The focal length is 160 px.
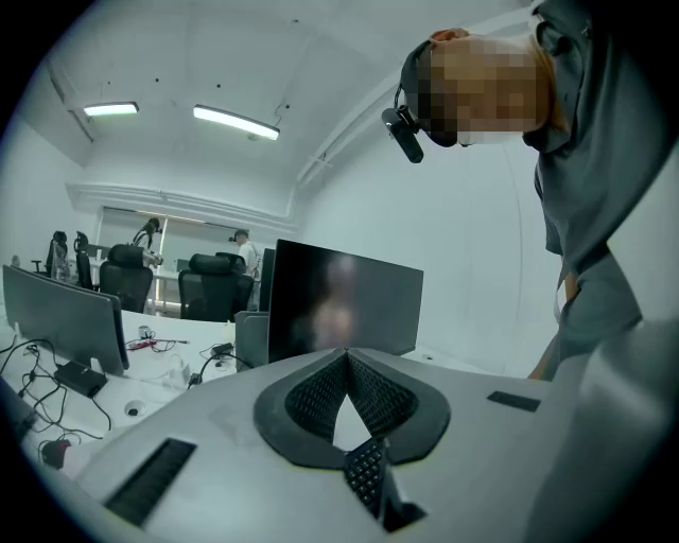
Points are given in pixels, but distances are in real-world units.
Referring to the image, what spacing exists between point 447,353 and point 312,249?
1.046 m

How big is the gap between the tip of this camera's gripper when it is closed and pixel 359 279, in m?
0.356

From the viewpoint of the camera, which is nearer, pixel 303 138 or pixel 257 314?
pixel 257 314

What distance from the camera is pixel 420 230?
1134 mm

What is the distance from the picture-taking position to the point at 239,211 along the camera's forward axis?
93.24 inches

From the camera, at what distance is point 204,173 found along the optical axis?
1.943 metres

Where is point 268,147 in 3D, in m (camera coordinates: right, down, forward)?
(-1.253, -2.109, 2.217)

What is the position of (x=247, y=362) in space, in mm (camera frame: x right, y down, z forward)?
(-282, 275, 402)

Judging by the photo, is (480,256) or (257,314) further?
(480,256)

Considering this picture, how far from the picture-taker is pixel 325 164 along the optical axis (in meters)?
2.190

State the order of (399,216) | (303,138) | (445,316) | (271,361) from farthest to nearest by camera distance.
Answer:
(303,138)
(399,216)
(445,316)
(271,361)

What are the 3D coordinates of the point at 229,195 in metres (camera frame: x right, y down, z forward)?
(-1.903, -1.272, 2.250)

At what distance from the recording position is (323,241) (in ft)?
7.775

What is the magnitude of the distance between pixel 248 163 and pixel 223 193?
71.9 centimetres

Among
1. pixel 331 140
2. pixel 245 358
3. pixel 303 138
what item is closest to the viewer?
pixel 245 358

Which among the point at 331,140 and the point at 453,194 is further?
the point at 331,140

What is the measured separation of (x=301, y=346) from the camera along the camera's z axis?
1.204 ft

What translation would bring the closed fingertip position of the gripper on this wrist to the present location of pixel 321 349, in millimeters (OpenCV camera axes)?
(-61, 156, 288)

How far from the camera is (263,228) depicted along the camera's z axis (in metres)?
2.934

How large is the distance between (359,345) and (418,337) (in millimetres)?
779

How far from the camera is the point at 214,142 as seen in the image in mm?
1840

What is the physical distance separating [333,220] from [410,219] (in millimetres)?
1219

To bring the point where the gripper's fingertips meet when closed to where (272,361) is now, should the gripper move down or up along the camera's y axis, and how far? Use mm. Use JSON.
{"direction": "down", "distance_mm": 159}

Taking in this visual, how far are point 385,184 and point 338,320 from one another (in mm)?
1523

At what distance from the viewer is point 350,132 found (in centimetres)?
158.9

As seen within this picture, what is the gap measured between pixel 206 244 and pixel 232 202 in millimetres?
1025

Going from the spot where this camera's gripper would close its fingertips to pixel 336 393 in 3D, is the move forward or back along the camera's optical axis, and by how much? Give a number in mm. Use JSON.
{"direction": "back", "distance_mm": 22}
